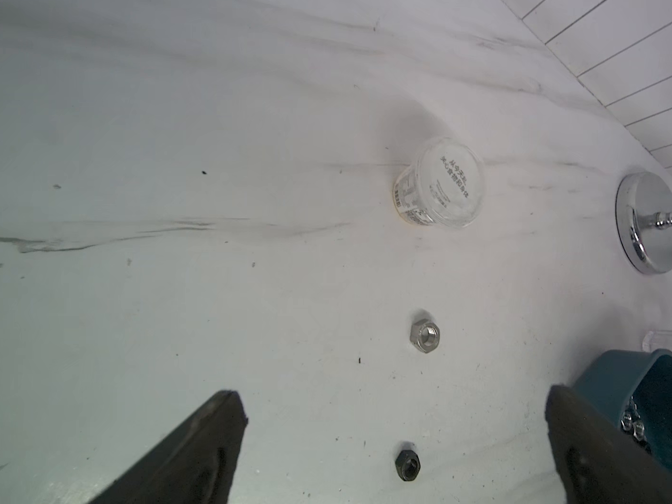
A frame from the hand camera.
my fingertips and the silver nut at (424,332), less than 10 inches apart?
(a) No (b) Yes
b

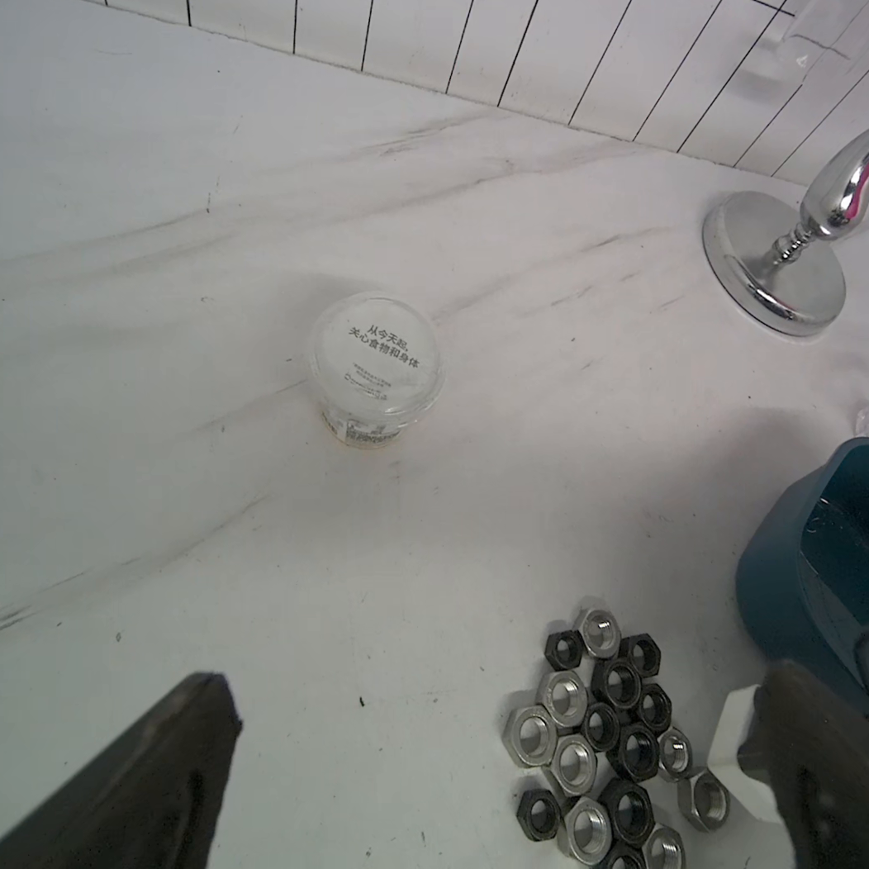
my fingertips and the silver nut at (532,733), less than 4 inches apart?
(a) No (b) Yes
a

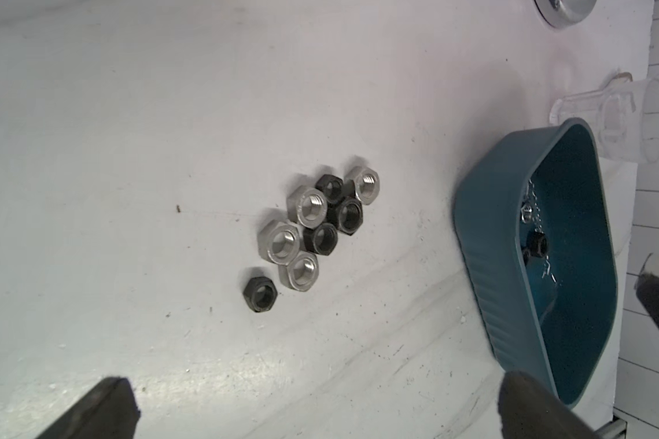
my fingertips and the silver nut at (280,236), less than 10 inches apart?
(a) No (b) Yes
b

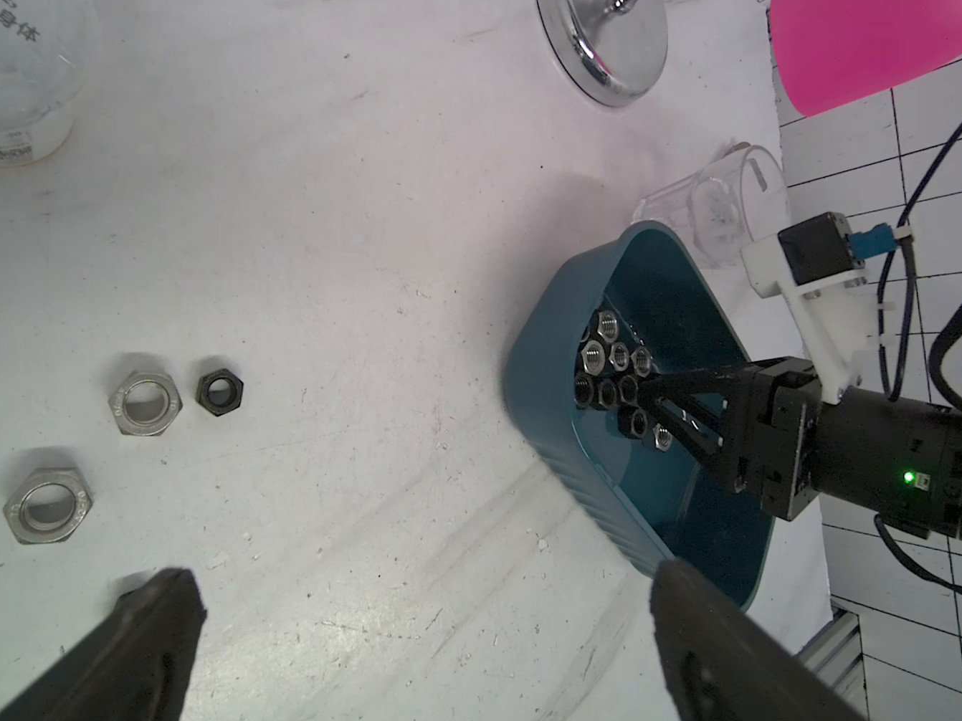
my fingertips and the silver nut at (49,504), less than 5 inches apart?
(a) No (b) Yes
a

